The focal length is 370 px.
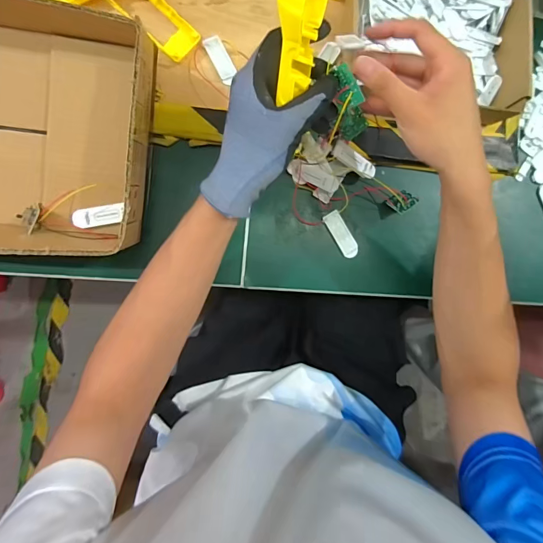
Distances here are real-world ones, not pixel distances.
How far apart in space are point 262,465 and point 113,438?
128 mm

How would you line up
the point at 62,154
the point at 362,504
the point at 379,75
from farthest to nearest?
1. the point at 62,154
2. the point at 362,504
3. the point at 379,75

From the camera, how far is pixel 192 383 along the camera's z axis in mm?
538

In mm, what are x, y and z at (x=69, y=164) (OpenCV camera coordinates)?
(-208, -115, 398)

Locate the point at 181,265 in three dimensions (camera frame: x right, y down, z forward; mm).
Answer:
(-75, -8, 330)

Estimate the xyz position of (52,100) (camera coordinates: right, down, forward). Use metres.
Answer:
(-0.222, -0.177, 0.382)

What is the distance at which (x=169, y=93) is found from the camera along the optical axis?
1.318 feet

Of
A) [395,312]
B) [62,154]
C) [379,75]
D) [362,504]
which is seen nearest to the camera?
[379,75]

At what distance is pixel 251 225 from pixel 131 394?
201 millimetres

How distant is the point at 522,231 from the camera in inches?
18.11

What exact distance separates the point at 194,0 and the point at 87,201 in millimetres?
264

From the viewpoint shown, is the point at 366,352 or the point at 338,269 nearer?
the point at 338,269

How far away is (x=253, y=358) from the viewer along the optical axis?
21.05 inches

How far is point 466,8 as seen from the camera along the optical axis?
1.264ft

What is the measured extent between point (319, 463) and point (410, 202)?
0.290m

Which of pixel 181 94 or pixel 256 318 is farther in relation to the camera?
pixel 256 318

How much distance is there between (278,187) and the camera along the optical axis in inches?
16.90

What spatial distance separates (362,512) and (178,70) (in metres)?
0.451

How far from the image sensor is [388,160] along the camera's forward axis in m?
0.440

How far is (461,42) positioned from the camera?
1.261ft

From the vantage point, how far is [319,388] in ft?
1.655

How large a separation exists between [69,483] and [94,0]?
448mm

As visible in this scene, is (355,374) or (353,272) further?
(355,374)
